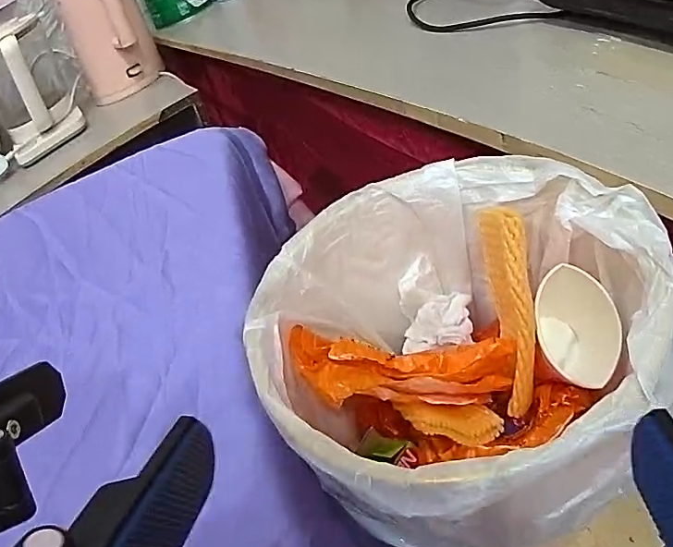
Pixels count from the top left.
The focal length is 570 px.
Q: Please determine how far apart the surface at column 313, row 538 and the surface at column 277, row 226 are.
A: 416 millimeters
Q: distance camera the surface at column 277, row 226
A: 645 millimeters
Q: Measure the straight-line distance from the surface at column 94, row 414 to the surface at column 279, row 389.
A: 150 millimeters
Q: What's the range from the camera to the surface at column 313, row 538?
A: 278 millimeters
